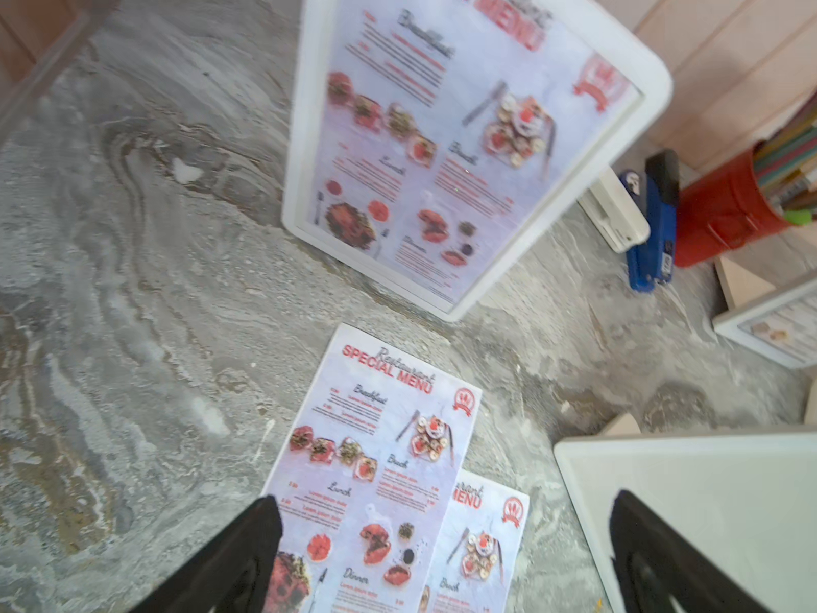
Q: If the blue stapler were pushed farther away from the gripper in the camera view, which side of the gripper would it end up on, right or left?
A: Right
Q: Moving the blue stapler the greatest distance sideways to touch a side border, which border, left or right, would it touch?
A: Left
